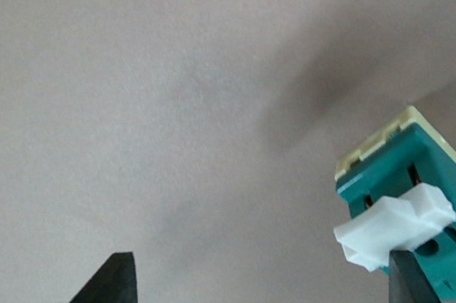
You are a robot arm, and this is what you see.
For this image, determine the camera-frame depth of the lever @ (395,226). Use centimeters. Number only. 14.3
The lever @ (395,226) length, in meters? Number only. 0.041
